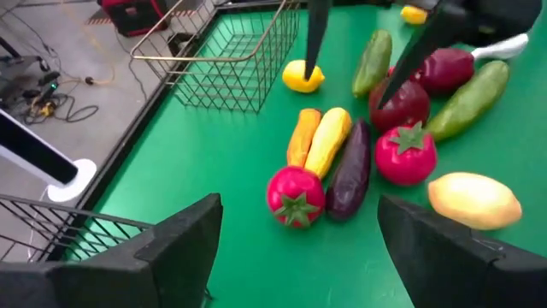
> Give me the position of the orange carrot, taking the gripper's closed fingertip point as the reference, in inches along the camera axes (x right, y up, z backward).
(1.6, 3.1, -11.6)
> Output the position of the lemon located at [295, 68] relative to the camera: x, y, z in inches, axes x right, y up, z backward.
(1.2, 5.7, -17.9)
